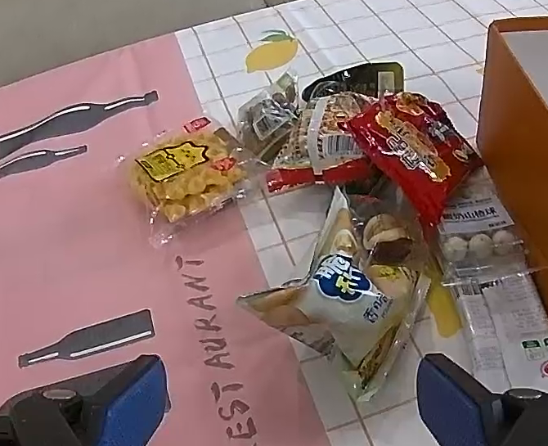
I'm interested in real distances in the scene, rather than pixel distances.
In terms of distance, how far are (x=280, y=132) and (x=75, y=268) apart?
185 millimetres

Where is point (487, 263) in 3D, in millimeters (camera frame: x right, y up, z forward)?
(137, -26, 375)

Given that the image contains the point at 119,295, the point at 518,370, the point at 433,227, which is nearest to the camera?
the point at 518,370

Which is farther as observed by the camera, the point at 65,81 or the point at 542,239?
the point at 65,81

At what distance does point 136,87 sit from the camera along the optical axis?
0.60m

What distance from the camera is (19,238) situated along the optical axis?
469mm

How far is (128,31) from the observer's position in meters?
0.70

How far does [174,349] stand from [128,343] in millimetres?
34

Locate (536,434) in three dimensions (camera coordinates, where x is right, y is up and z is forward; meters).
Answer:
(0.040, -0.032, 0.082)

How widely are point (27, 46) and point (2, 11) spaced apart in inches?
5.24

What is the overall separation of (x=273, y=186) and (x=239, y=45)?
0.817 ft

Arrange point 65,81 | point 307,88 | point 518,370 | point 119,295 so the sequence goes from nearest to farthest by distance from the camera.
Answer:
point 518,370 < point 119,295 < point 307,88 < point 65,81

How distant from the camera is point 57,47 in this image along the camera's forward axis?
694mm

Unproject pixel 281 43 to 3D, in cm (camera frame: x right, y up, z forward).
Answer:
(0.8, 18.8, 62.1)

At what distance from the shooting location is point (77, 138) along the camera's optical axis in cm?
55.1

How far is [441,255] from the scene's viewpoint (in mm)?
388

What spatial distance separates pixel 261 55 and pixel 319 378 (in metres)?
0.37

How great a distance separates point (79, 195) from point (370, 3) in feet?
1.30

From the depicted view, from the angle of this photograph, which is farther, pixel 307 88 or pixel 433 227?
pixel 307 88

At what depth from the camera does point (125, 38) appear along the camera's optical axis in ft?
2.27

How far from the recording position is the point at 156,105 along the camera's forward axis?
571 mm

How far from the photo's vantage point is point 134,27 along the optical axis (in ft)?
2.30
